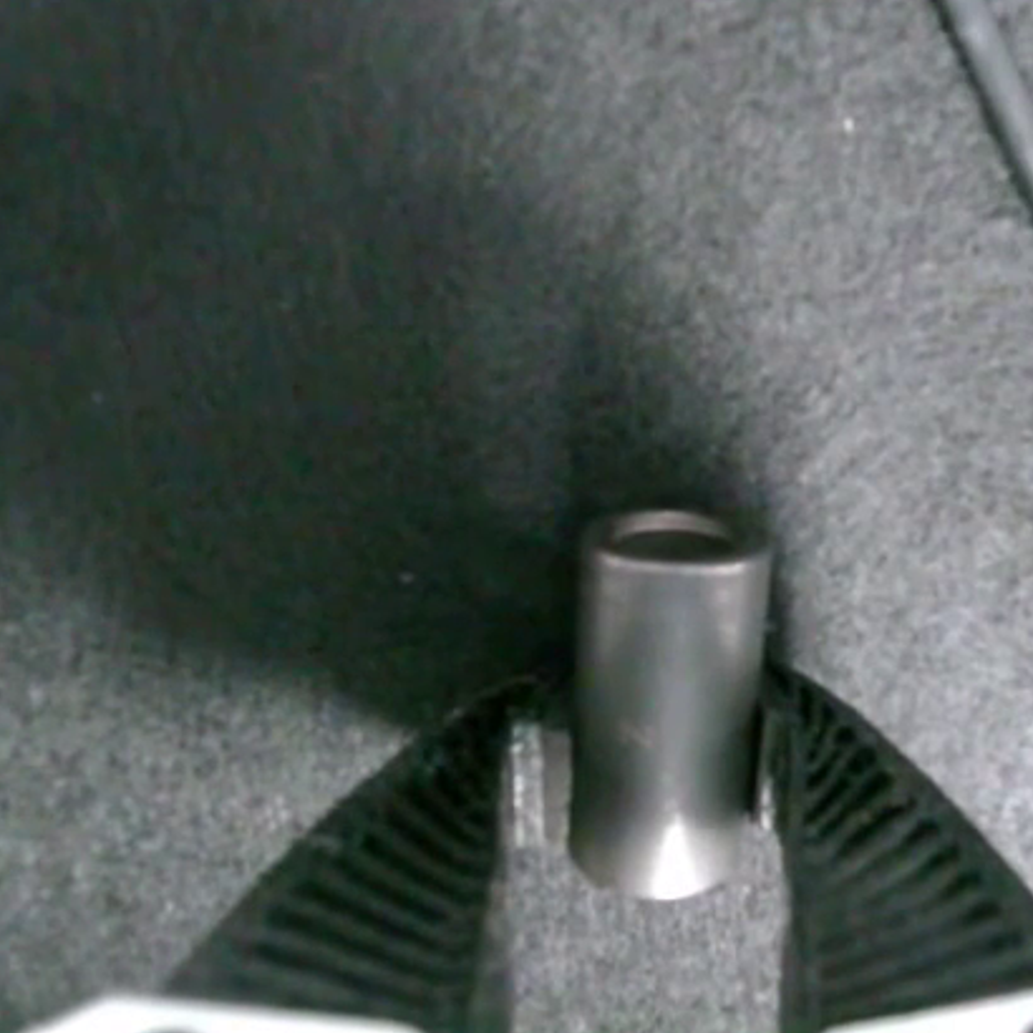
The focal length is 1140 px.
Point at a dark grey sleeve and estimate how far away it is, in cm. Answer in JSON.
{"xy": [668, 679], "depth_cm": 10.8}
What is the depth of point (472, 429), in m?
0.114
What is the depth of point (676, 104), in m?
0.106
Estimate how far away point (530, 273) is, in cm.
11.0
